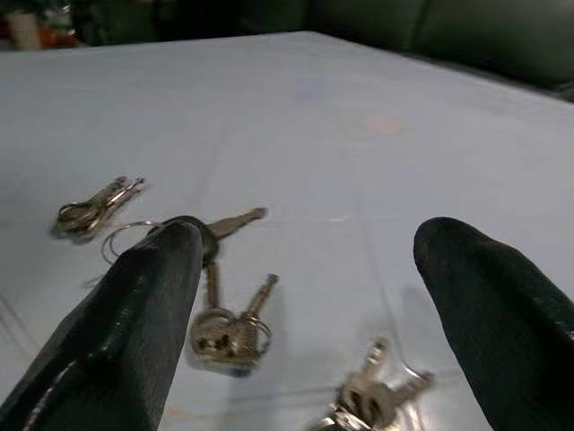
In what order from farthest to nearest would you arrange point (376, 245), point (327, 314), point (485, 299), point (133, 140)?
point (133, 140)
point (376, 245)
point (327, 314)
point (485, 299)

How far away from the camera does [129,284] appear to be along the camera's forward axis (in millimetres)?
66

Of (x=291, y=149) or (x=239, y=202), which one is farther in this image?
(x=291, y=149)

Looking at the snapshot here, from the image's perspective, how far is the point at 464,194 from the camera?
290 millimetres

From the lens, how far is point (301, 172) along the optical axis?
280 millimetres

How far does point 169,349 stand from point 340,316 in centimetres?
11.1

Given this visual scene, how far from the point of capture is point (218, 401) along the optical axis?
13.4 cm

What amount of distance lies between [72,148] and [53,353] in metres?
0.245

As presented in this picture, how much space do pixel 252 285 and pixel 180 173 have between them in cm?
11.3

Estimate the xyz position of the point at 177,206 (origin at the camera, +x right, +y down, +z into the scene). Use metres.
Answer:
(-0.067, -0.003, 0.223)

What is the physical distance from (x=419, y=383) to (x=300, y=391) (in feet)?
0.166

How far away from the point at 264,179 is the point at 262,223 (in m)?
0.052

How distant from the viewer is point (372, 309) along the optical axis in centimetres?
17.9

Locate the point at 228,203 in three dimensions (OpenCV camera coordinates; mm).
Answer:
(-37, -5, 234)

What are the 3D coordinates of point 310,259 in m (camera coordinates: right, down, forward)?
(0.014, 0.027, 0.203)

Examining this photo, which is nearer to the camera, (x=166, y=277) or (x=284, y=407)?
(x=166, y=277)

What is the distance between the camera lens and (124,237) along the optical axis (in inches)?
7.71

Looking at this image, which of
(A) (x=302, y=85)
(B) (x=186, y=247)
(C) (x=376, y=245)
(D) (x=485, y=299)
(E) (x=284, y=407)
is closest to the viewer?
(D) (x=485, y=299)

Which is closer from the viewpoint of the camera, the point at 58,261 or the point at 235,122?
the point at 58,261

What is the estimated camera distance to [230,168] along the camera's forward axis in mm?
270

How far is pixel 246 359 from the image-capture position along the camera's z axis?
147 millimetres

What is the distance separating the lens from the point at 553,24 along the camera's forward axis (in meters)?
0.972

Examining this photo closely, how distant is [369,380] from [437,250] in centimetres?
8.1
